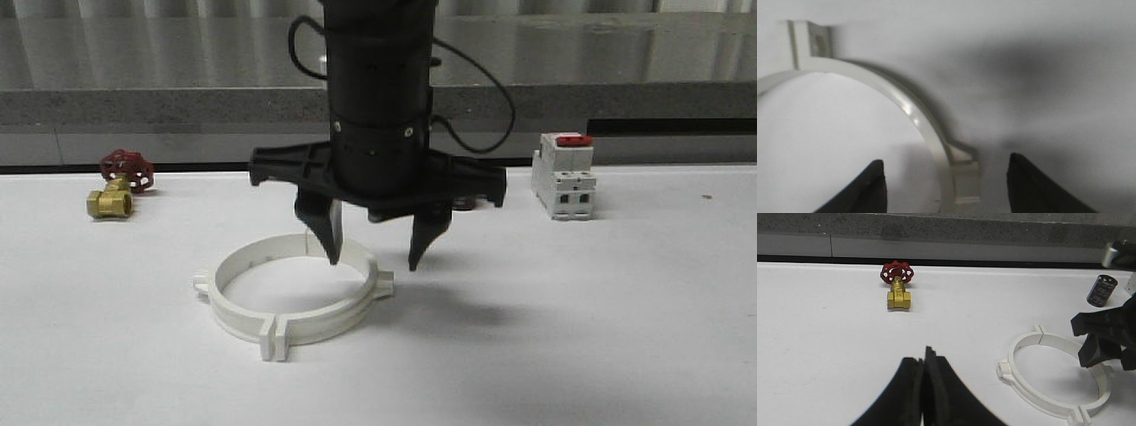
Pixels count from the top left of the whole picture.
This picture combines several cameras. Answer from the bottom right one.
Guess the length of the small dark cylinder at (1102, 289). (in m) Number only. Answer: 0.05
Could you estimate how far the clamps at (1036, 394) is from the camera in m? Number only. Answer: 0.37
